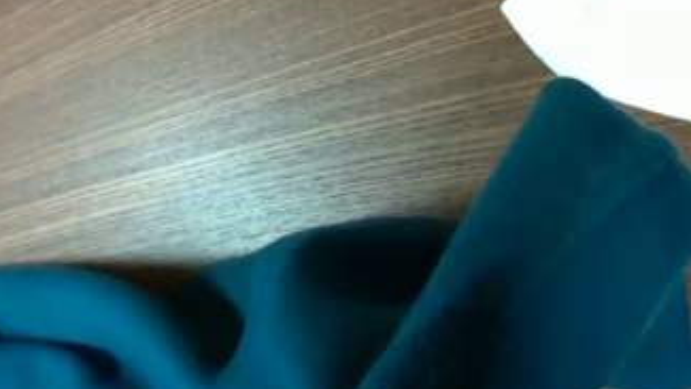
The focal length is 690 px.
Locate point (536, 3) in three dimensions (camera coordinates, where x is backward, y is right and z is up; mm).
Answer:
(-223, 62, 61)

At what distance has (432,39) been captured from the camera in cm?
24.4

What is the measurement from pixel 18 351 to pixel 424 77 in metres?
0.25

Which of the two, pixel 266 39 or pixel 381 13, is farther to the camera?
pixel 266 39

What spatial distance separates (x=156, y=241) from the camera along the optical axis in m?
0.32

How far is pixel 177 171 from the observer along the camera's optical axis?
308 mm

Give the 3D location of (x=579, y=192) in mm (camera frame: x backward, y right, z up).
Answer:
(-118, 41, 0)

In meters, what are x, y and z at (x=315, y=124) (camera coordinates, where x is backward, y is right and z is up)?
(-0.270, -0.011, 0.027)

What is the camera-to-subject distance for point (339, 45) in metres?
0.26

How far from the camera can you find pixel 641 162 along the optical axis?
0.398ft

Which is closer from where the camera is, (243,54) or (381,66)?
(381,66)

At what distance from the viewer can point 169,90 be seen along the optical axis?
306 mm

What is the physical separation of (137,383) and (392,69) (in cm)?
19.0

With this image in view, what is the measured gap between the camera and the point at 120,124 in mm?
323

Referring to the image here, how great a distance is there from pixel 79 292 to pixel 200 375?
7.7cm

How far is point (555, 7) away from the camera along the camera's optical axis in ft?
0.72

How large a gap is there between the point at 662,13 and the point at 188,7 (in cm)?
18.6

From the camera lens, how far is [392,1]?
251 millimetres

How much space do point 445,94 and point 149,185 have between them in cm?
14.6

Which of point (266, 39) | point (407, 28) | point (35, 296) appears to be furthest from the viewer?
point (35, 296)

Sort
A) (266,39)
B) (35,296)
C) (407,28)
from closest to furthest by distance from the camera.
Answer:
(407,28), (266,39), (35,296)

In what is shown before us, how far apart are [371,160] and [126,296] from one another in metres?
0.13
